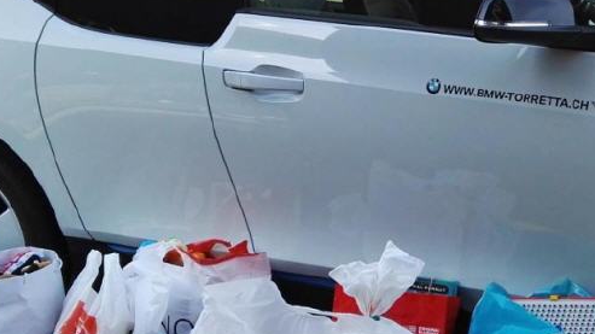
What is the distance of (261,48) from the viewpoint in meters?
3.71

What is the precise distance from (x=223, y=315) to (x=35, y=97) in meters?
1.25

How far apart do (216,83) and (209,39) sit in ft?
0.54

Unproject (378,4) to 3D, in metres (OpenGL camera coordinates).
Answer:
(0.25, 0.50, -3.70)

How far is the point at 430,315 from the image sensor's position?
3.55m

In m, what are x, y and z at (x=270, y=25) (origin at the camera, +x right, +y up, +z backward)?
(-0.08, 0.43, -3.72)

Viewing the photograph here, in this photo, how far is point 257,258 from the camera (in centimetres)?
373

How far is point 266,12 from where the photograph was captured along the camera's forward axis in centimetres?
375

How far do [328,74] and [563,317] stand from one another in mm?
1004

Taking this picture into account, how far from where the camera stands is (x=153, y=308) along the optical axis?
3.64 meters

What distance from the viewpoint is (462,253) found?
11.6ft

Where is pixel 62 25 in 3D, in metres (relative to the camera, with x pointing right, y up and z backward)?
(-0.78, 0.47, -4.06)

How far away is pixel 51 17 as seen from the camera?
409cm

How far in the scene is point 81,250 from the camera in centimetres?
425

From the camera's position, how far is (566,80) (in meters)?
3.27

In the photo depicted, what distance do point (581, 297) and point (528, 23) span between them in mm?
794
